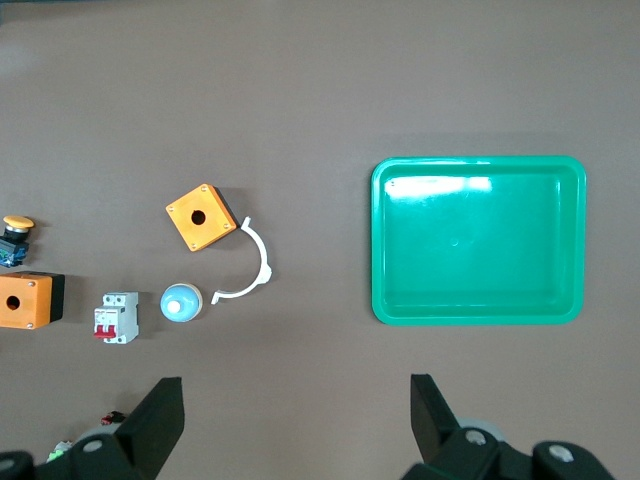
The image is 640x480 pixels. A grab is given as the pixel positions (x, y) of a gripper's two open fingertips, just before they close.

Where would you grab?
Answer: [[254, 269], [275, 278]]

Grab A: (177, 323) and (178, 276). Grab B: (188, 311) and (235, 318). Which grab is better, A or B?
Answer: A

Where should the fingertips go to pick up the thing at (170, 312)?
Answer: [[171, 279], [197, 322]]

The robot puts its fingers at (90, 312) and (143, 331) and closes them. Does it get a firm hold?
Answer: Yes

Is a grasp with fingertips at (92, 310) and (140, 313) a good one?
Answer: Yes

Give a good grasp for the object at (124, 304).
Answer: [[110, 289], [122, 345]]

